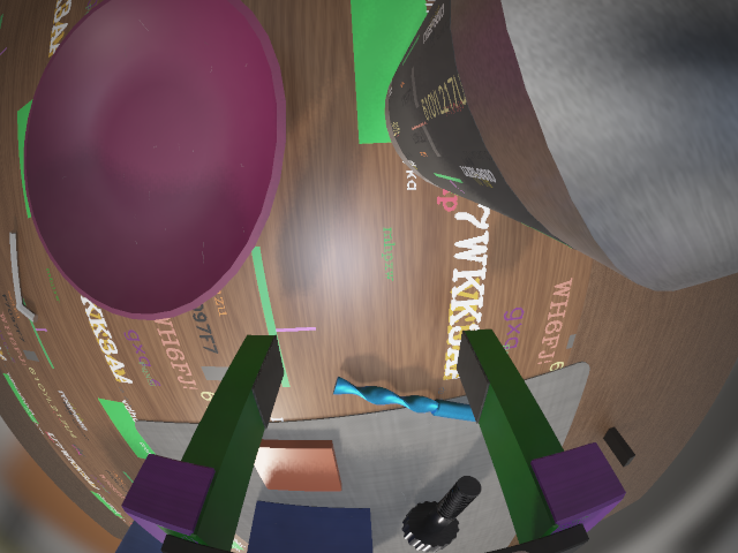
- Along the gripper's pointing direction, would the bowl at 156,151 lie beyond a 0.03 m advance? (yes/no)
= no
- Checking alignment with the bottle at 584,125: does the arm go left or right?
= right
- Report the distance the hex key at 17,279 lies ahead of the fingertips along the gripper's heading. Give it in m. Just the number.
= 0.007
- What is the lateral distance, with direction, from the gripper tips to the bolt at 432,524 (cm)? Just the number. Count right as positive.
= +5.0
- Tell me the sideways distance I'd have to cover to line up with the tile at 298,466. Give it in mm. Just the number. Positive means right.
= -48
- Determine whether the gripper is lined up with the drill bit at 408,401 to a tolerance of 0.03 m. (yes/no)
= no
